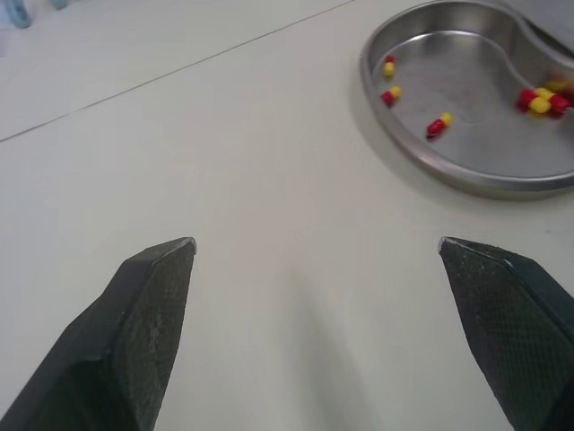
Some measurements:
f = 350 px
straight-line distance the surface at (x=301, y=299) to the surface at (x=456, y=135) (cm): 13.9
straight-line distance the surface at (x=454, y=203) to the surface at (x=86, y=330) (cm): 18.3
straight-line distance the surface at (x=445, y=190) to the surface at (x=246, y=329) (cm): 13.1
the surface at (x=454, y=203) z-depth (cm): 19.2
